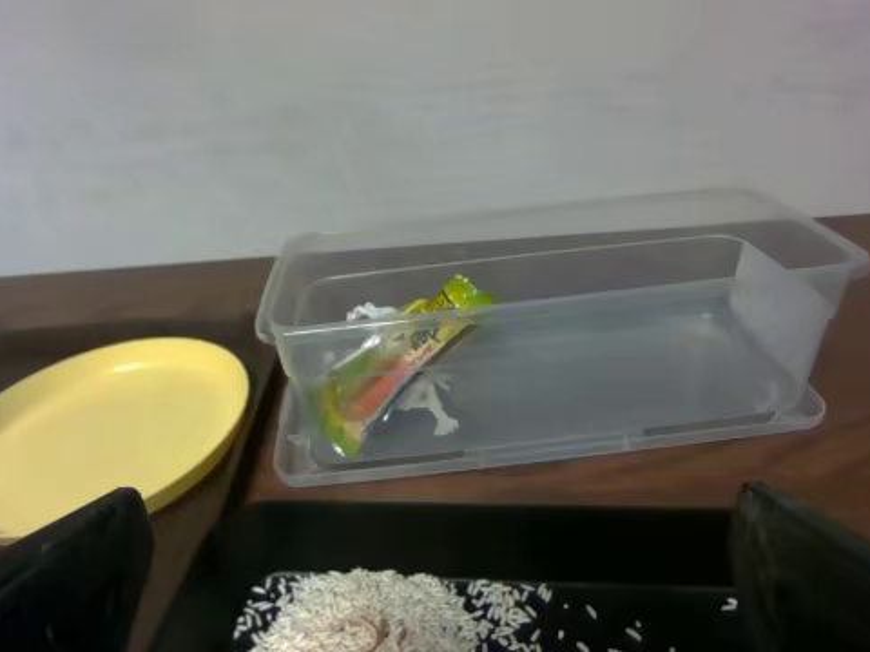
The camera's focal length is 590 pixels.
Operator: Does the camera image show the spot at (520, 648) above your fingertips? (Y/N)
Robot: N.
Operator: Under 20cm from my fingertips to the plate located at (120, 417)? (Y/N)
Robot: N.
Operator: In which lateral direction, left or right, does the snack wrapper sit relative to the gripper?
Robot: Left.
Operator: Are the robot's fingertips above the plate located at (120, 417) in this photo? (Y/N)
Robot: N.
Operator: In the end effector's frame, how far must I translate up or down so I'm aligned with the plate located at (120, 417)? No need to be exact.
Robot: Down by 15cm.
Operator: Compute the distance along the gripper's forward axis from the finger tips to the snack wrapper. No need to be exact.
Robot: Approximately 22cm.
